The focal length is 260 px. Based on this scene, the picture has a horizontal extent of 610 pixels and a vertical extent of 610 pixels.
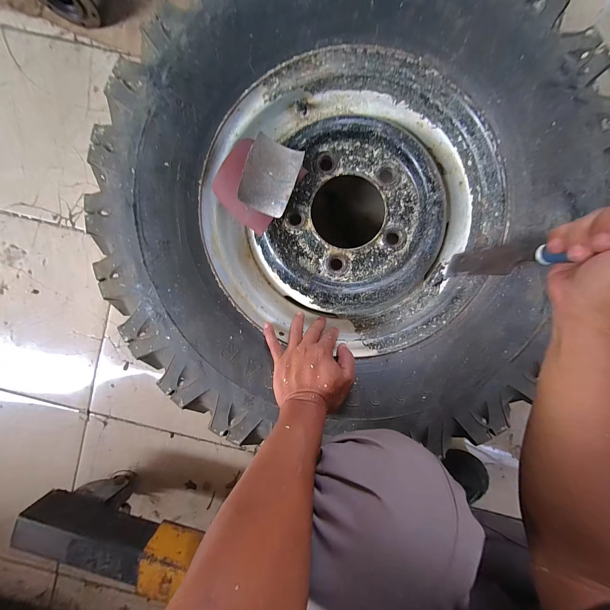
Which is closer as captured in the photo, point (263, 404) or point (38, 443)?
point (263, 404)

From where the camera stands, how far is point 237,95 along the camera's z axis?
1.236 ft

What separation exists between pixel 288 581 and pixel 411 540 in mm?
86

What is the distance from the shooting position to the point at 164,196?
1.205ft

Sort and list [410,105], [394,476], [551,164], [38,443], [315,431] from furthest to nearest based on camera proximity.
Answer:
[38,443] → [410,105] → [551,164] → [315,431] → [394,476]

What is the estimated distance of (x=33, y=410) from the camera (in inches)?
25.82

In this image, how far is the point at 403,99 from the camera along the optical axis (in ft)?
1.33

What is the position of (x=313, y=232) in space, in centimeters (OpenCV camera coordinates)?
(1.4, -11.4, 41.1)

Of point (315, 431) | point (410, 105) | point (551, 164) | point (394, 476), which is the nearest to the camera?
point (394, 476)

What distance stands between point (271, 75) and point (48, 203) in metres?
0.57

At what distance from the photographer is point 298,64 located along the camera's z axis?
0.38 m

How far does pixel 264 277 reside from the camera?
1.451 ft

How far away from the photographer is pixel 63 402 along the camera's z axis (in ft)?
1.95

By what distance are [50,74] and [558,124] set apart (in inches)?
37.86

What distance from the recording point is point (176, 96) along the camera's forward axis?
0.36 meters

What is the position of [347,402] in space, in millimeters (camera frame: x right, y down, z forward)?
(61, 138, 368)

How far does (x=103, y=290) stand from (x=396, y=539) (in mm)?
454

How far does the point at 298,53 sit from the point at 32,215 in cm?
66.0

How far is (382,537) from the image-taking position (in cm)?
18.0

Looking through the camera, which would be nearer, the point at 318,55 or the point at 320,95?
the point at 318,55

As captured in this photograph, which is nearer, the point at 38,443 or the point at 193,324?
the point at 193,324

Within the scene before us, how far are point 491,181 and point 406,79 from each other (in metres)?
0.20

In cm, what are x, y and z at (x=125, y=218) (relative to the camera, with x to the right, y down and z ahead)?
(-25.0, -12.1, 36.2)
